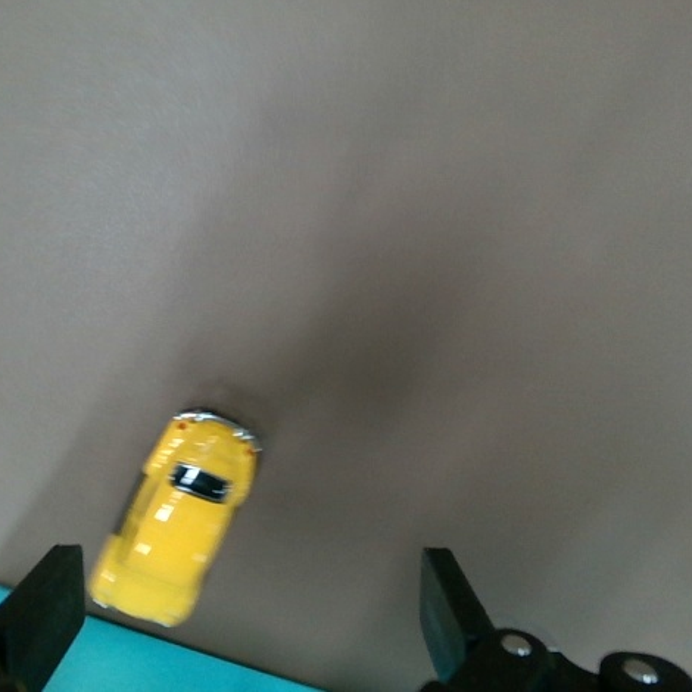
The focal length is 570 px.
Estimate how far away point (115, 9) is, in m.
0.222
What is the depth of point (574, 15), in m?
0.241
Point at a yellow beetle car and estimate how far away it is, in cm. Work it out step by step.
Pixel: (153, 563)
Edges: (129, 615), (225, 419)
Apparent span = sqrt((225 - 129)^2 + (615 - 419)^2) = 218 px
Actual span ≈ 10.0 cm
Distance from the camera = focal length * actual span / apparent span = 570 * 10.0 / 218 = 26.1 cm
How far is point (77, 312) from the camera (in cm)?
25.0
